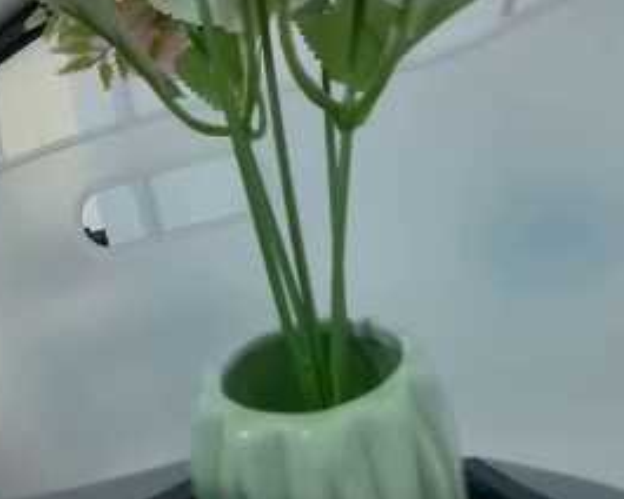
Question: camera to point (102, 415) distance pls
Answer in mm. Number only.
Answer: 483

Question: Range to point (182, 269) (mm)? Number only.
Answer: 571

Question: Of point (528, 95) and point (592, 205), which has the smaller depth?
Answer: point (592, 205)

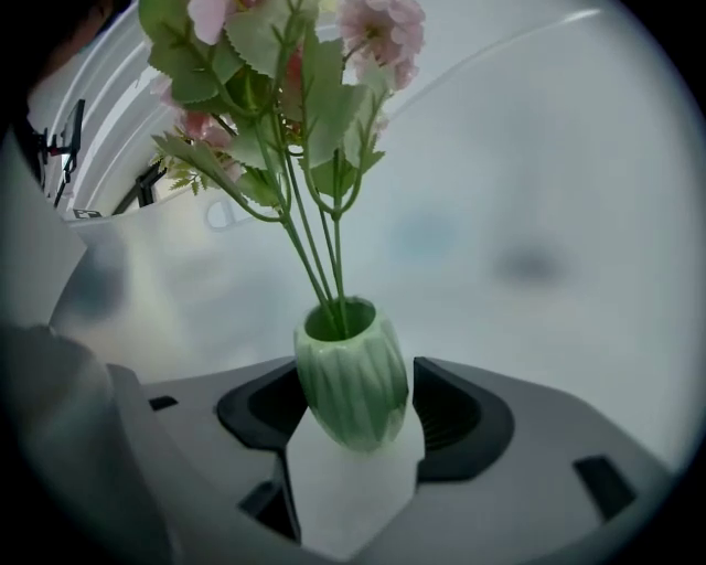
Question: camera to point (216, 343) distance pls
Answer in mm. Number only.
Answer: 436

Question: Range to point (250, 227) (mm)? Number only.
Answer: 571

